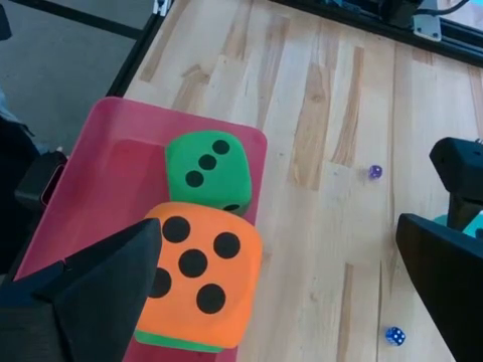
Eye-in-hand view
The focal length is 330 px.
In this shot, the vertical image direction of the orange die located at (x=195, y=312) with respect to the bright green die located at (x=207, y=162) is down.
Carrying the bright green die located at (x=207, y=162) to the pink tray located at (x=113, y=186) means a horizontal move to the left in the frame.
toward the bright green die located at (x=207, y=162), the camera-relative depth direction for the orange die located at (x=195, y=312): farther
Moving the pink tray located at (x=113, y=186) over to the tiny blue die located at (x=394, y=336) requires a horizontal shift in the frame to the right.
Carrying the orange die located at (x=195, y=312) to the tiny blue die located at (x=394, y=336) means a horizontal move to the right in the frame.
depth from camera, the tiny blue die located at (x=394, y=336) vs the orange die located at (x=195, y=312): farther
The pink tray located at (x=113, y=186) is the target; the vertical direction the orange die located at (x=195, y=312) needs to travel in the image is up.
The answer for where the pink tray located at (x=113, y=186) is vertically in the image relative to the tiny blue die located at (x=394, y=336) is up.
